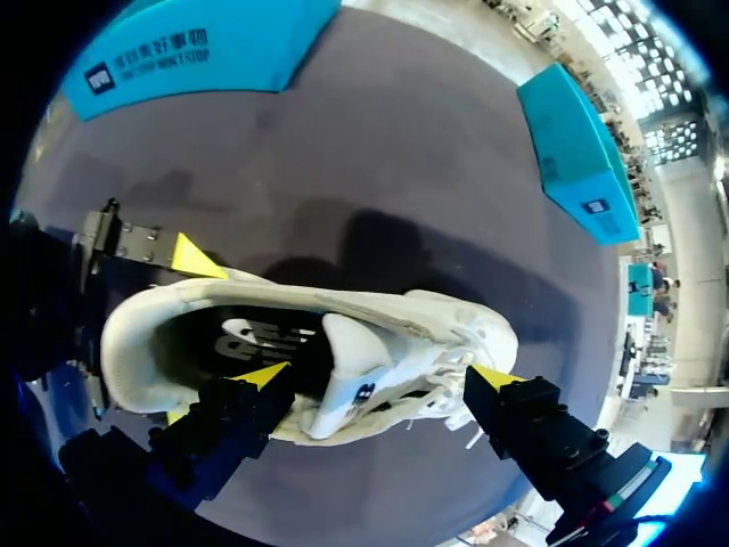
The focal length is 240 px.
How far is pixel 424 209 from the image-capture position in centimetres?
22.3

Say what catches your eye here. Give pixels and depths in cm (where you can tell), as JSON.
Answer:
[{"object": "dark insole", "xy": [246, 335], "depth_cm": 12.3}, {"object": "raised tongue", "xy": [343, 370]}]

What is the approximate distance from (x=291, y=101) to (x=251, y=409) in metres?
0.26

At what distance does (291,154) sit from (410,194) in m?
0.12

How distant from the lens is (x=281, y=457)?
0.516 ft

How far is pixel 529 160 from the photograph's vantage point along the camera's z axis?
312mm

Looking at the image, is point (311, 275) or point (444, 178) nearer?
point (311, 275)

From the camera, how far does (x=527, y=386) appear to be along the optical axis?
0.228 feet

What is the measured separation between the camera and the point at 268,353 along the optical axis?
129 millimetres

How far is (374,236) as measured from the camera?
0.20 m

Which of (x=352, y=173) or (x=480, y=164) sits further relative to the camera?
(x=480, y=164)

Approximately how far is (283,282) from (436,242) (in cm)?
14.5

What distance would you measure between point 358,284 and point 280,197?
97 millimetres

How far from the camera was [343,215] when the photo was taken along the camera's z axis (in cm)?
19.4

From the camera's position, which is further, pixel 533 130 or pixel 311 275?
pixel 533 130

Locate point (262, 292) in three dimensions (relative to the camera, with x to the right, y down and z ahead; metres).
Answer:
(-0.051, 0.005, 0.095)

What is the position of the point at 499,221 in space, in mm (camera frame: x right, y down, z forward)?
(147, -72, 264)

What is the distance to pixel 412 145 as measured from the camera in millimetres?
225
